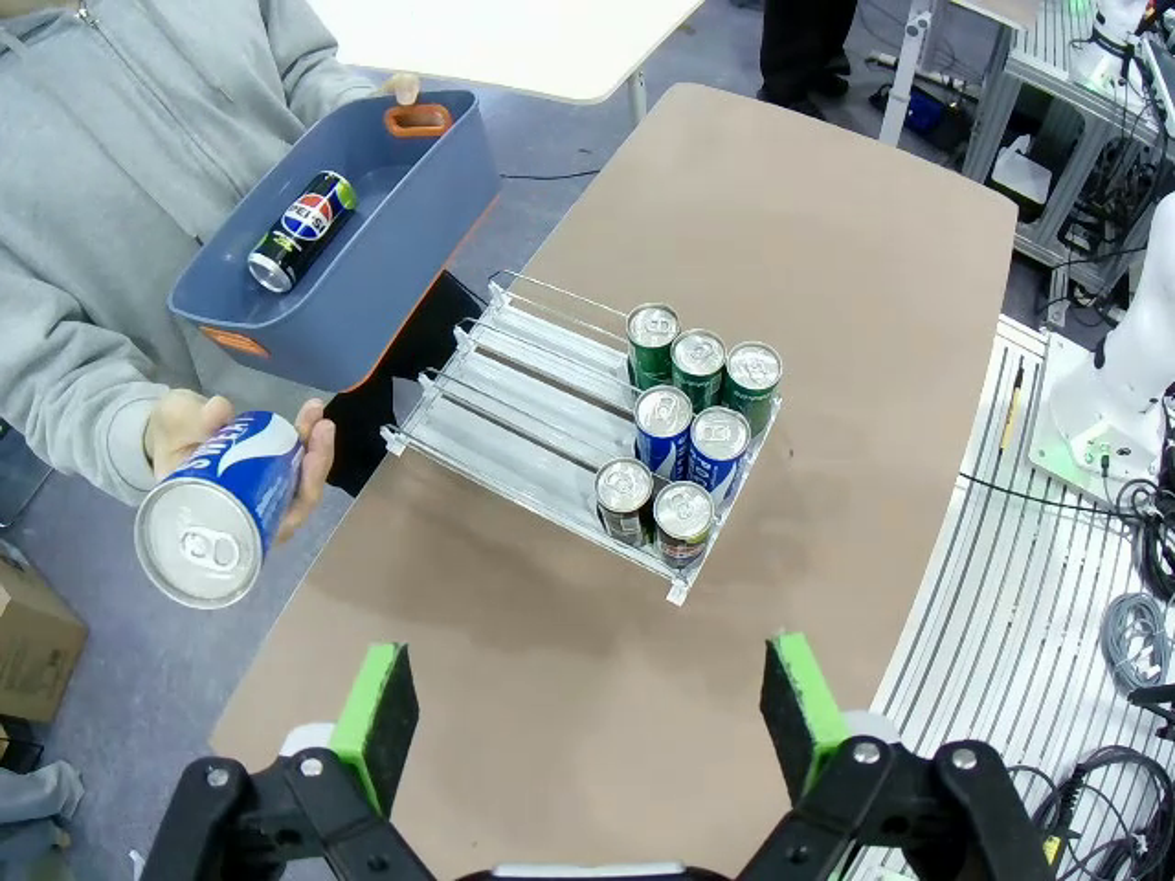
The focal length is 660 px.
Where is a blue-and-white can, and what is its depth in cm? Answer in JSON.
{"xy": [663, 413], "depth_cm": 57.6}
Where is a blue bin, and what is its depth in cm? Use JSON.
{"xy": [426, 184], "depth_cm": 51.5}
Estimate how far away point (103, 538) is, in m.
1.74
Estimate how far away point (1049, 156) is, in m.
1.62
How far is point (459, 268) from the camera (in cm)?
203.3
